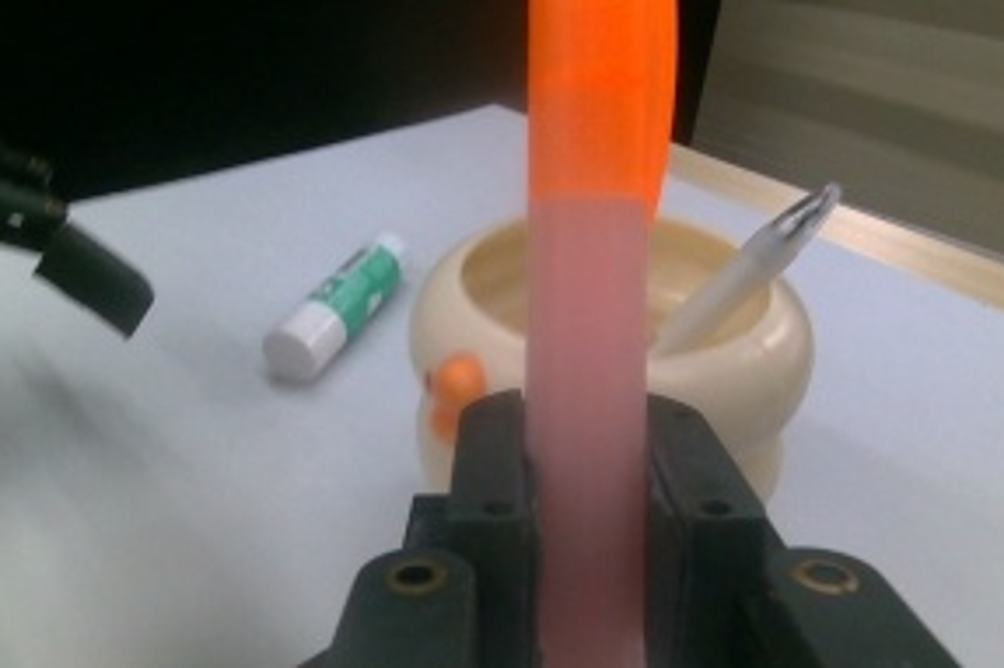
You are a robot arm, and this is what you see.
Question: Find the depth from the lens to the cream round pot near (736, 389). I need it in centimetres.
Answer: The camera is separated from the cream round pot near (736, 389) by 16.3 centimetres.

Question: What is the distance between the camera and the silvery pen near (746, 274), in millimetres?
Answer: From where the picture was taken, the silvery pen near (746, 274) is about 177 millimetres away.

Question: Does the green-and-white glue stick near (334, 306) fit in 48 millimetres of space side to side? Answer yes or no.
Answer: yes

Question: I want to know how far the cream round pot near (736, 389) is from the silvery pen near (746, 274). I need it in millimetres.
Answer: The silvery pen near (746, 274) lies at a distance from the cream round pot near (736, 389) of about 31 millimetres.

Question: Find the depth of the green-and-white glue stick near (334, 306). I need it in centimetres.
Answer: In camera coordinates, the green-and-white glue stick near (334, 306) has a depth of 32.0 centimetres.

